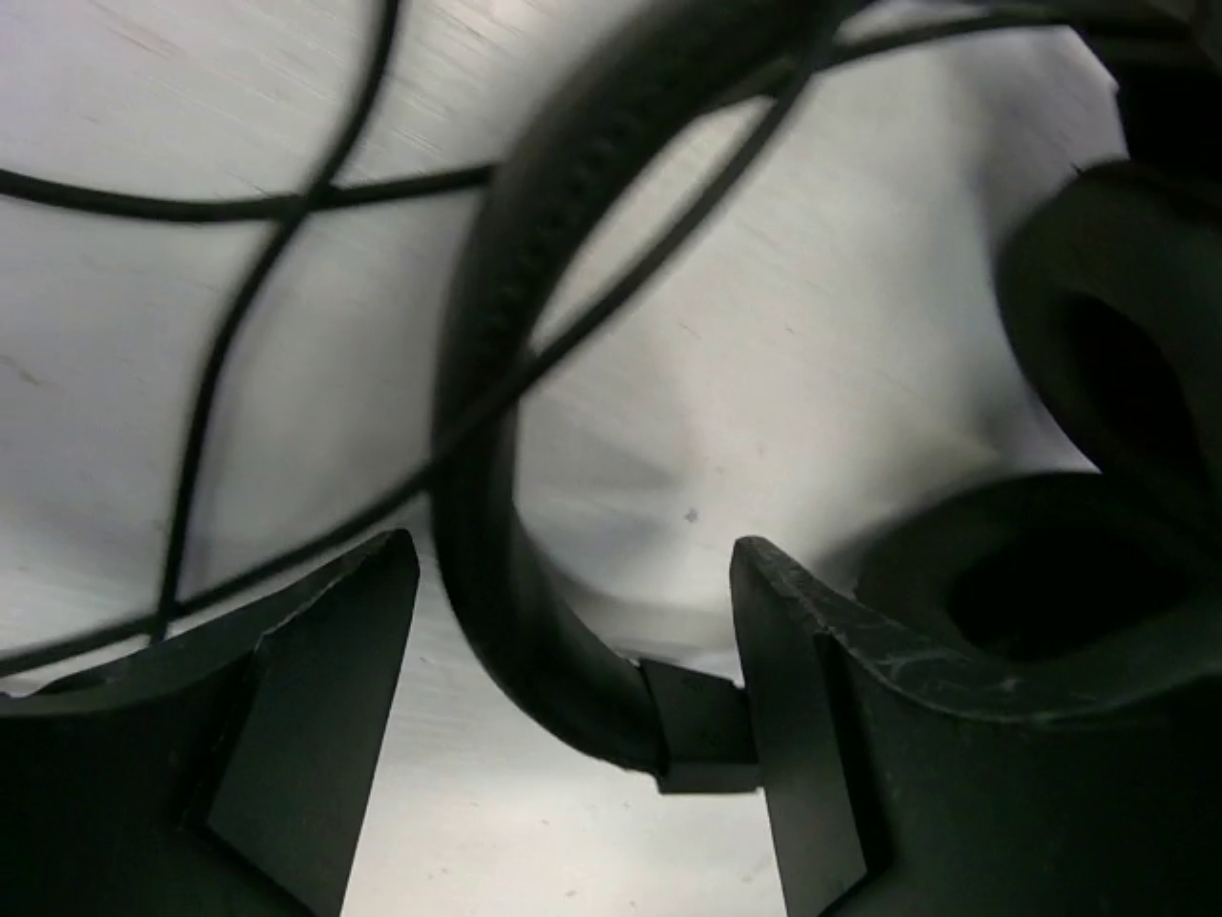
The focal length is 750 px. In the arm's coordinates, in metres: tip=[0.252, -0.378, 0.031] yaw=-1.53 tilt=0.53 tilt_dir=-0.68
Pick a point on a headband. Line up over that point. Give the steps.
Headband: pixel (501, 574)
Going straight down, the gripper lands at: (553, 521)
Error right in the picture: about -0.016 m
Error up in the picture: about 0.005 m (as if seen from straight overhead; perspective puts the point's pixel below the landing spot)
Picture right, in the arm's axes = (cos(yaw), sin(yaw)) = (cos(-1.53), sin(-1.53)) = (0.041, -0.999)
Picture up, in the arm's axes = (-sin(yaw), cos(yaw)) = (0.999, 0.041)
Move = error right * picture right + error up * picture up = -0.016 * (0.041, -0.999) + 0.005 * (0.999, 0.041) = (0.004, 0.016) m
Goal = tip + move = (0.252, -0.378) + (0.004, 0.016) = (0.256, -0.362) m
Distance to move = sqrt(0.004^2 + 0.016^2) = 0.016 m
Lined up to begin with (within 0.02 m)? 0.016 < 0.02, so yes
